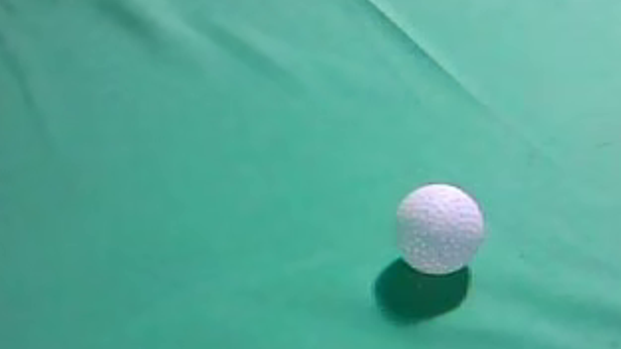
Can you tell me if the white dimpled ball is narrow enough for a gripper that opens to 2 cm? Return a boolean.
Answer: false
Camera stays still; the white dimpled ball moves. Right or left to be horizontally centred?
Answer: left
